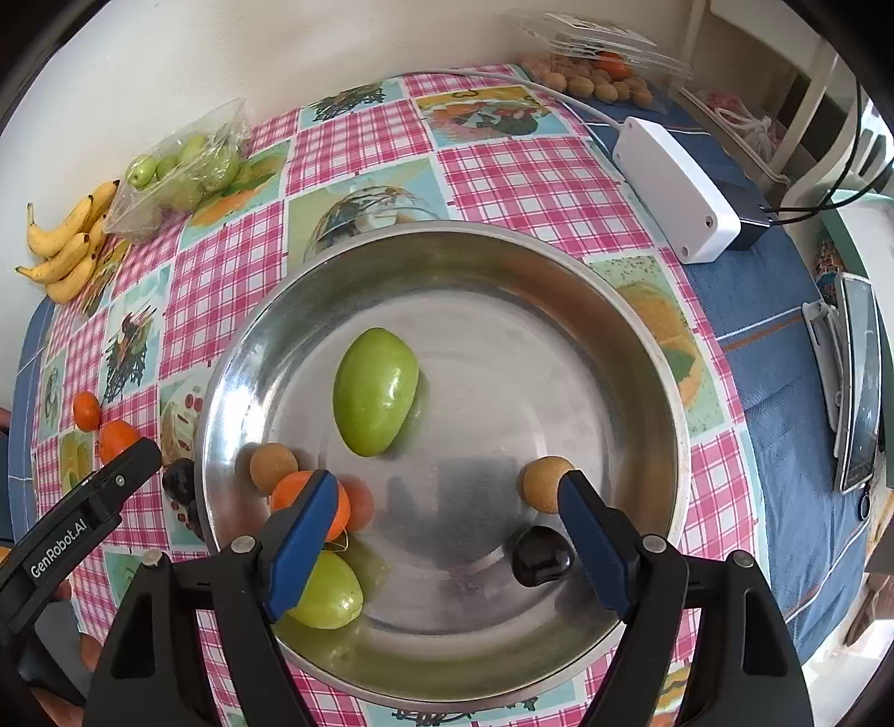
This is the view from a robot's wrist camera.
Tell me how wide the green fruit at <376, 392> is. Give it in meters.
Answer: 0.037 m
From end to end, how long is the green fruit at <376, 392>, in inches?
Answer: 2.1 in
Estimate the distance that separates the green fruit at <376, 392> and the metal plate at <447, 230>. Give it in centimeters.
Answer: 8.9 cm
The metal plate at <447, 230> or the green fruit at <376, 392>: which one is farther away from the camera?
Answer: the metal plate
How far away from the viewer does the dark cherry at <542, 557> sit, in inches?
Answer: 4.9 in
